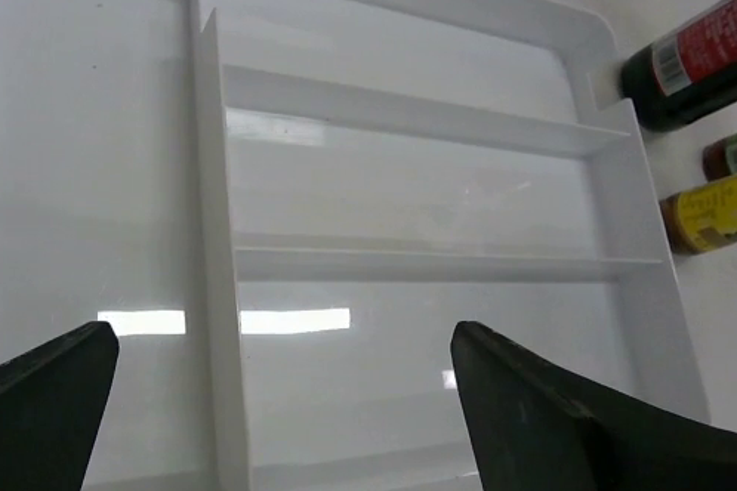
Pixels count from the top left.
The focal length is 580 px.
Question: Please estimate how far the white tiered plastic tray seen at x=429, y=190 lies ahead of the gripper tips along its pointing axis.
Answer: roughly 14.8 cm

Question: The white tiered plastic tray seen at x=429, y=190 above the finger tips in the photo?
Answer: yes

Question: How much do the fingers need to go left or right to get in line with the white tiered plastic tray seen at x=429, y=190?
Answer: right: 7.4 cm

